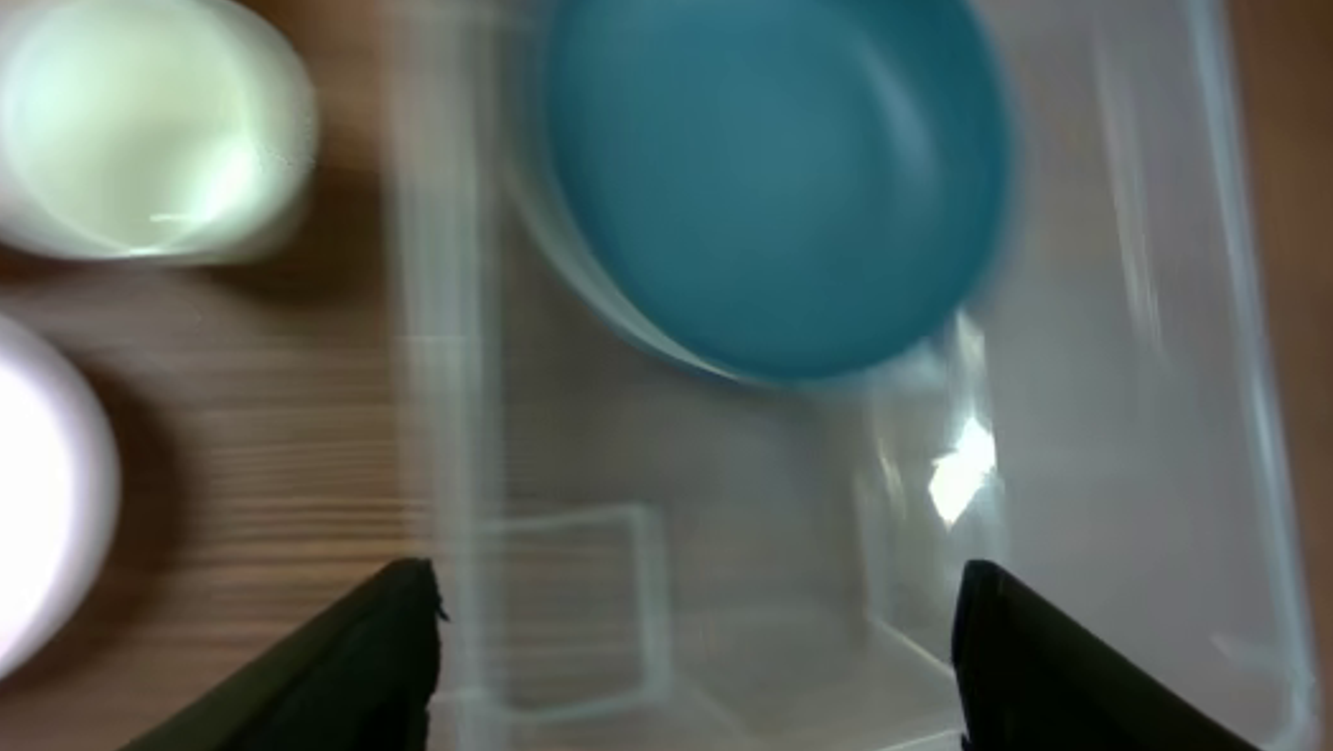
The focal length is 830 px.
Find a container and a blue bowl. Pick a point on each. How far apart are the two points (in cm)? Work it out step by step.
Container: pixel (703, 535), depth ≈ 34.6 cm
Blue bowl: pixel (769, 151), depth ≈ 35.6 cm
Gap in the image plane ≈ 16.5 cm
Depth gap = 35.6 - 34.6 = 1.0 cm
Straight-line distance = √(gap in the image plane² + depth gap²) = √(16.5² + 1.0²) = 16.5 cm
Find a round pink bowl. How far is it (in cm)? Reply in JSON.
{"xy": [1, 462], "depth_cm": 26.6}
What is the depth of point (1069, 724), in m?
0.07
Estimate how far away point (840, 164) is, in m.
0.37
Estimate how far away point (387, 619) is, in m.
0.08
